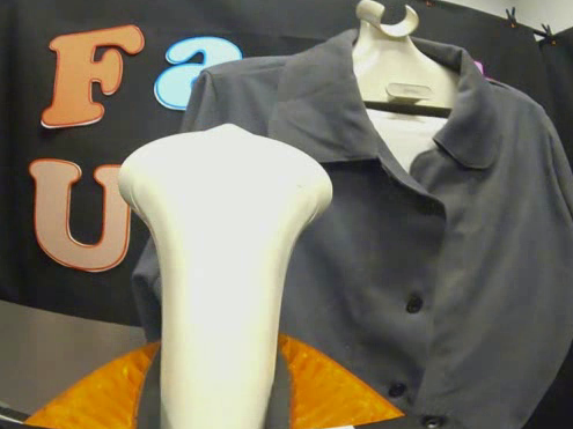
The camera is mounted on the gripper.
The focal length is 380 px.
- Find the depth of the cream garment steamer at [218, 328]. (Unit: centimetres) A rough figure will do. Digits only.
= 11
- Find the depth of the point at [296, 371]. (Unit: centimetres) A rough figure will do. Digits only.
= 11
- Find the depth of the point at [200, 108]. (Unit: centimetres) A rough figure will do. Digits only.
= 31
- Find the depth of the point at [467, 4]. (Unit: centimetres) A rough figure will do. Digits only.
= 117
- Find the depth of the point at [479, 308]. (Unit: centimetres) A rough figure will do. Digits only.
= 30
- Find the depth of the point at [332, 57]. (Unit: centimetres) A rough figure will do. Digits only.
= 31
